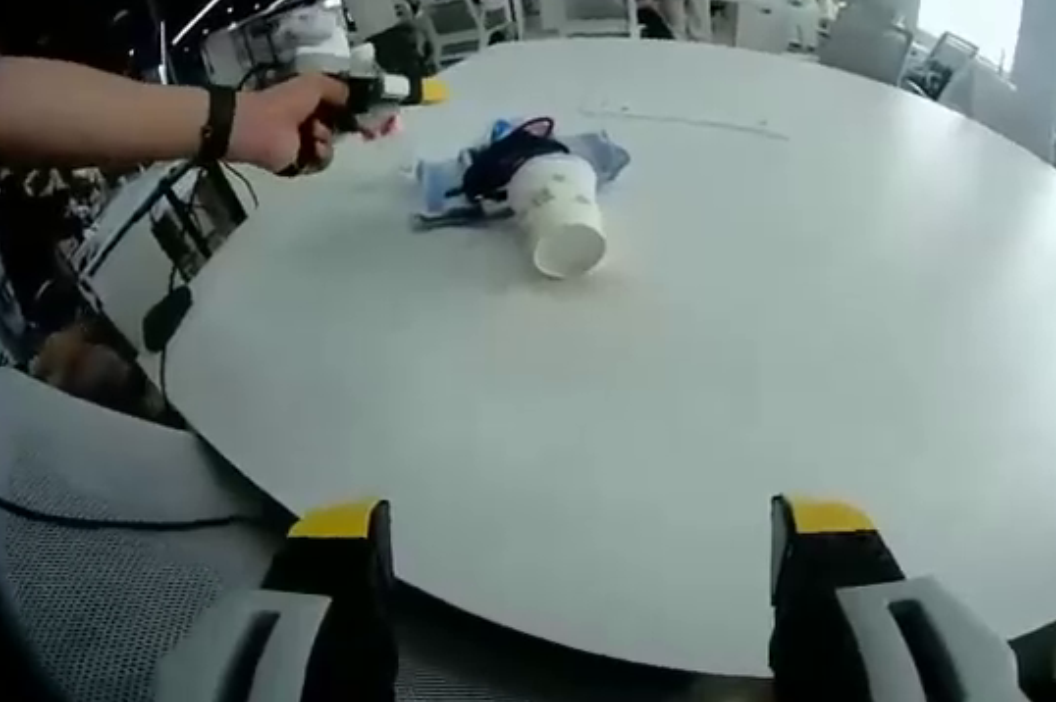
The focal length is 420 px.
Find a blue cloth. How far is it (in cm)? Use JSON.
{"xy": [595, 148], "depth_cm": 40.4}
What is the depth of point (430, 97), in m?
0.354
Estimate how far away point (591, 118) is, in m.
0.510
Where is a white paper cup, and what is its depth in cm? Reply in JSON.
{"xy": [556, 187], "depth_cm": 28.7}
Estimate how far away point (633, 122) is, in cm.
49.3
